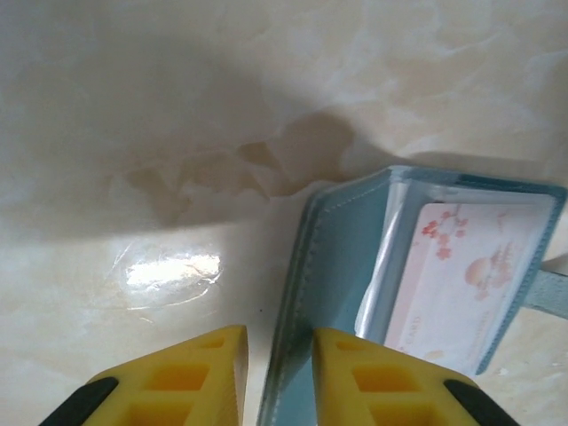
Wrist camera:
So how far away from us is the surface at x=275, y=186 in this picture?
[1] 0.122 m
[2] 0.247 m
Answer:
[1]
The surface at x=434, y=352 or the surface at x=143, y=115, which one's closer?
[1] the surface at x=143, y=115
[2] the surface at x=434, y=352
Answer:
[1]
Distance of the surface at x=320, y=176 from camera < 0.2 m?
[1] No
[2] Yes
Answer:
[2]
Distance from the surface at x=434, y=352 to the surface at x=320, y=176?
[1] 0.441 m
[2] 0.267 m
[3] 0.098 m
[4] 0.161 m
Answer:
[3]
Say how far the surface at x=143, y=115 is from the surface at x=51, y=292.
[1] 0.019 m
[2] 0.068 m
[3] 0.029 m
[4] 0.045 m
Answer:
[2]
Along the viewing direction, how far away is the surface at x=511, y=112?
[1] 0.080 m
[2] 0.221 m
[3] 0.133 m
Answer:
[3]
Depth to the surface at x=347, y=239, please.
[1] 0.068 m
[2] 0.117 m
Answer:
[2]
